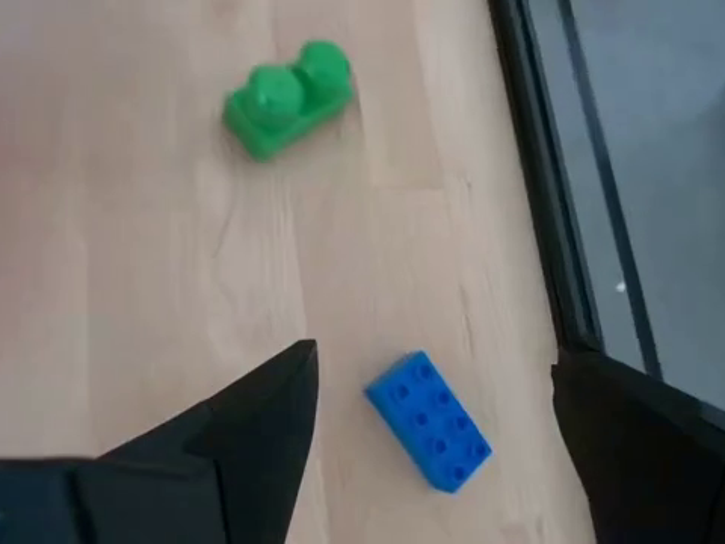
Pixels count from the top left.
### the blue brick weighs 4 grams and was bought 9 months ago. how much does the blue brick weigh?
the blue brick weighs 4 grams.

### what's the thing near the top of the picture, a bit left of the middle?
a green toy brick

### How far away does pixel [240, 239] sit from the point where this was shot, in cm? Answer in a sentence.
It's roughly 24.0 cm from the lens.

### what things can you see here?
two toy bricks, a wooden surface, black gripper fingers, a dark-edged grey area

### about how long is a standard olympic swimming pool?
50 metres

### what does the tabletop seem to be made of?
it looks like light-coloured wood.

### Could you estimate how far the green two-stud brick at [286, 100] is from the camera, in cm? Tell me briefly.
22.4 cm from the camera.

